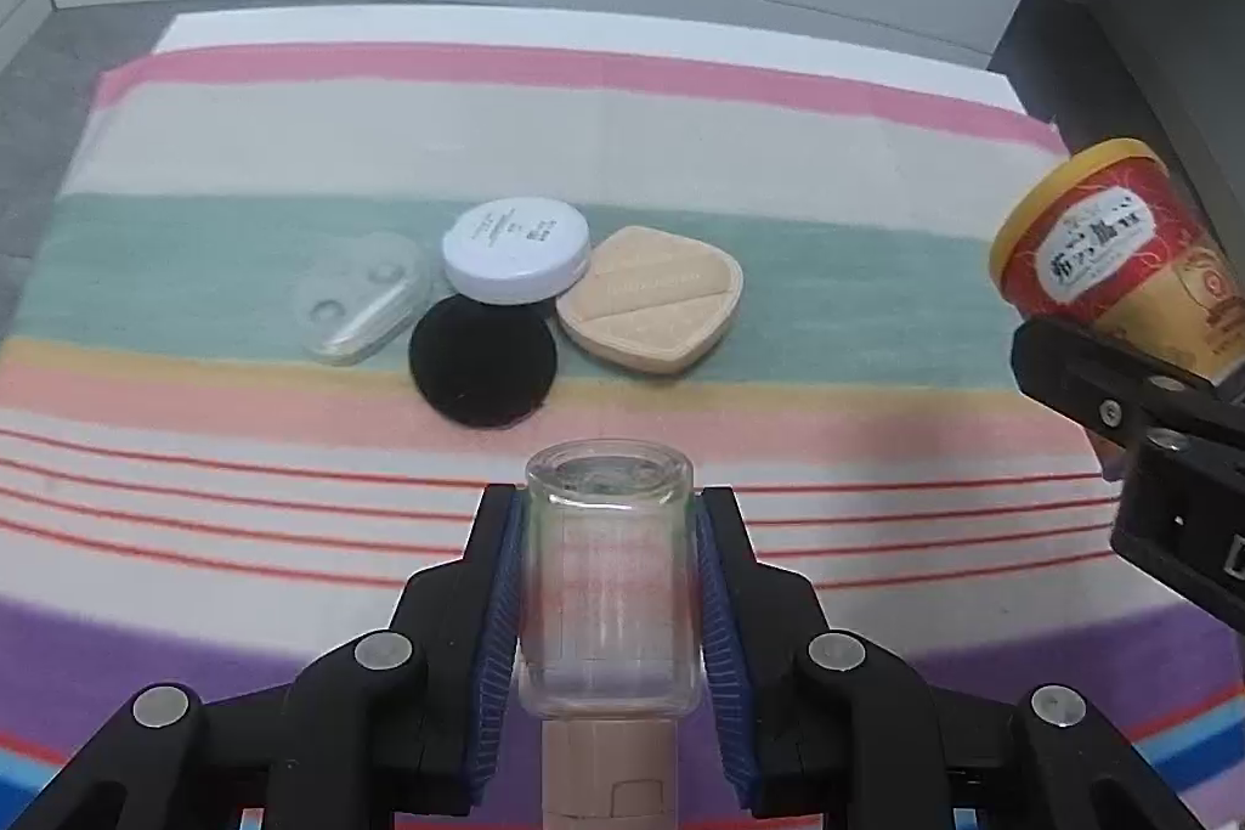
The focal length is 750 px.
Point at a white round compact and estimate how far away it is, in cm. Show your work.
Location: (514, 249)
Edges: (441, 251), (590, 251)
Apparent size = 590 - 441 = 149 px
Real size ≈ 5.5 cm
Distance from the camera = focal length * real size / apparent size = 750 * 5.5 / 149 = 27.7 cm
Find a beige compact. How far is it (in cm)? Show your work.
Location: (649, 301)
Edges: (586, 268), (722, 335)
Apparent size = sqrt((722 - 586)^2 + (335 - 268)^2) = 152 px
Real size ≈ 5.8 cm
Distance from the camera = focal length * real size / apparent size = 750 * 5.8 / 152 = 28.6 cm
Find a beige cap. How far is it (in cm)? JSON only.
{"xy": [609, 781], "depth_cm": 9.2}
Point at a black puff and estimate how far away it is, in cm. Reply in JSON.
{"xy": [481, 363], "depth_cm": 26.2}
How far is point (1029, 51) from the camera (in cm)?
132.0
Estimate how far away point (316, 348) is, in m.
0.260
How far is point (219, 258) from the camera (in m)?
0.283
